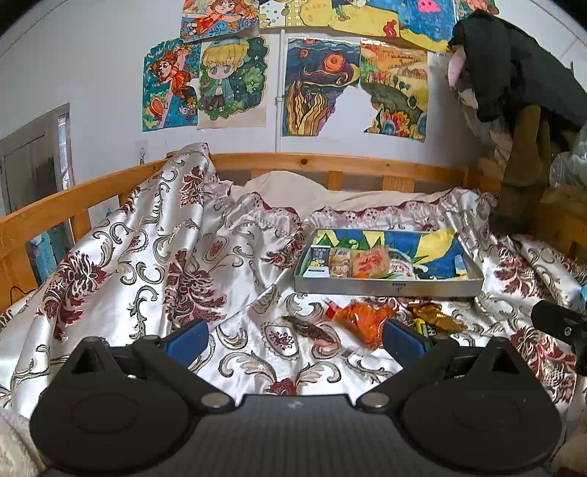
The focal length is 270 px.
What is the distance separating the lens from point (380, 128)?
2.814ft

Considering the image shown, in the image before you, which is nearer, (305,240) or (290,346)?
(290,346)

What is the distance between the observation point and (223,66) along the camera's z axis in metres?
0.778

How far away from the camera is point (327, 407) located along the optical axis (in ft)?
0.187

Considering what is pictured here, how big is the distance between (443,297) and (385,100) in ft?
2.383

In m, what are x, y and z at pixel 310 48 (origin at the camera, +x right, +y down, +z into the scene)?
(0.051, -0.718, 0.745)

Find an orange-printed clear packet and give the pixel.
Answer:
(369, 263)

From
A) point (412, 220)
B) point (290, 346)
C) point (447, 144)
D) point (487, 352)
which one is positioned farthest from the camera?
point (447, 144)

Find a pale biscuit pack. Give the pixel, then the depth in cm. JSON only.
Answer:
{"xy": [340, 263], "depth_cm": 51.2}

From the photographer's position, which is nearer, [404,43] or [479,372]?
[479,372]

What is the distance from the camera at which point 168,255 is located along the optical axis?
0.459 metres

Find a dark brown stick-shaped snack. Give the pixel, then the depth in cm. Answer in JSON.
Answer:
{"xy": [309, 329], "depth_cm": 38.6}

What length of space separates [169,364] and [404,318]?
42.4cm

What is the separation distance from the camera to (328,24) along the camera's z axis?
689 mm

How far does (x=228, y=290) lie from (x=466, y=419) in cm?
42.0

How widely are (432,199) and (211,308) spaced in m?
0.763

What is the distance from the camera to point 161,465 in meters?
0.035

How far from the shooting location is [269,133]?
883 mm

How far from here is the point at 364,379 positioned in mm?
299

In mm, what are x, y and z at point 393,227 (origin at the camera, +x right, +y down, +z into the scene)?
(277, -78, 740)
